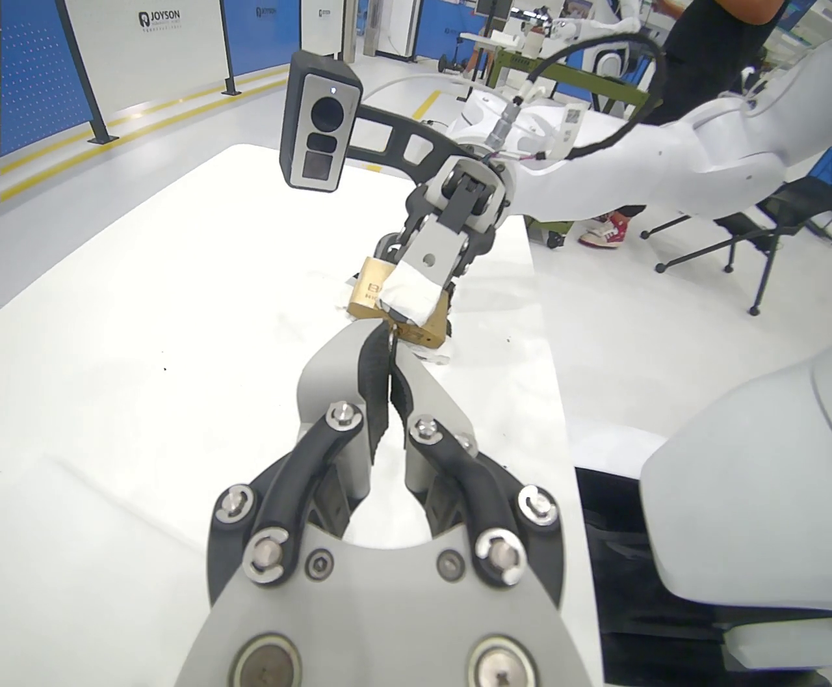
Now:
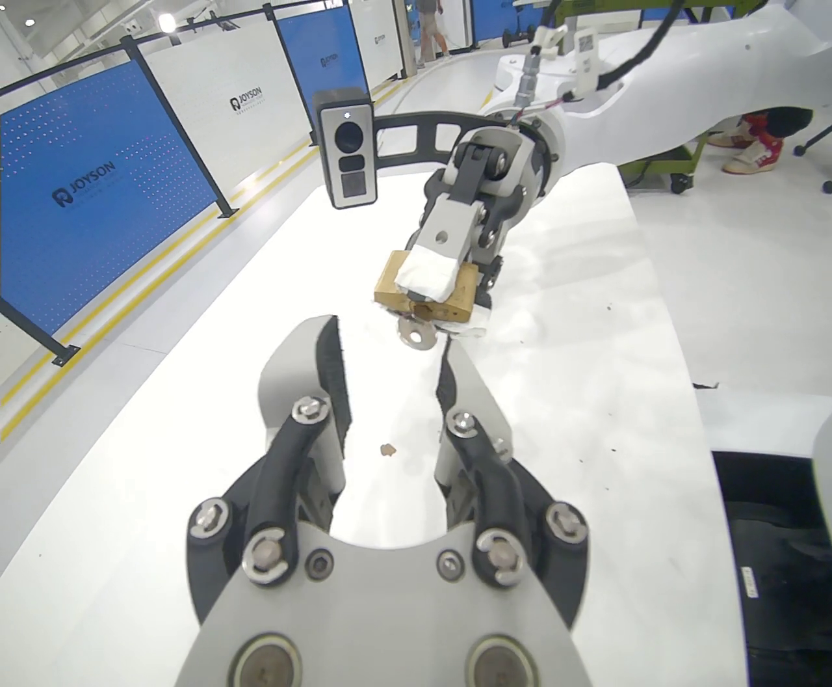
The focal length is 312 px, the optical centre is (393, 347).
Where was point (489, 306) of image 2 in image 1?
[450, 333]
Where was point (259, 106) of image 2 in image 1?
[172, 31]
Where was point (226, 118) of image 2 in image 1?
[129, 31]
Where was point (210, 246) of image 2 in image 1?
[70, 174]
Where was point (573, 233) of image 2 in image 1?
[486, 267]
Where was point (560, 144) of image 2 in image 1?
[513, 193]
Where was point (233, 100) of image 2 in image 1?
[142, 14]
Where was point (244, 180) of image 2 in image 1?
[130, 107]
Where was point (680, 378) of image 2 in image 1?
[556, 408]
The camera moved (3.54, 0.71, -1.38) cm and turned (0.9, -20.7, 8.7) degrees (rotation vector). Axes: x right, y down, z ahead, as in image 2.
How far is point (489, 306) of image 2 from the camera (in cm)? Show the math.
In image 1: (450, 333)
Lens distortion: small
Without the rotation = (450, 333) rotated by (-0.9, 20.7, -8.7) degrees = (577, 317)
Disparity in x = 577 − 489 = 88 px
Pixels from centre = 577 − 393 = 184 px
Depth = (focal length × move right − pixels from centre × move ahead) ÷ disparity = (312 × 3.54 − 184 × (-1.38)) ÷ 88 = (1104.48 − (-253.92)) ÷ 88 = 1358.4 ÷ 88 = 15.4 cm
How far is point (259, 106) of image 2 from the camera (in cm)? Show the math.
In image 1: (172, 31)
Lens distortion: too large to triangulate
Estimated depth ≈ 243.8 cm
